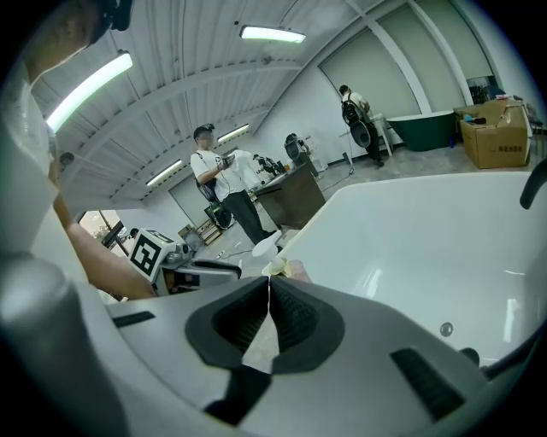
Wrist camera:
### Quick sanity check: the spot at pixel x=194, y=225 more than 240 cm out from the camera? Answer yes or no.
yes

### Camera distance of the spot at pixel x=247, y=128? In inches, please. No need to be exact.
175 in

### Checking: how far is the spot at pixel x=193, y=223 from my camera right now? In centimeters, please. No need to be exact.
444 cm

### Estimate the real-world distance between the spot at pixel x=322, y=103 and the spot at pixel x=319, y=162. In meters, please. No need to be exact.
1.67 m

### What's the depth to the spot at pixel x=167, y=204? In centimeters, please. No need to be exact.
405 cm

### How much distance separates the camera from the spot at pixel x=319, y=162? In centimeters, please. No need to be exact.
366 cm

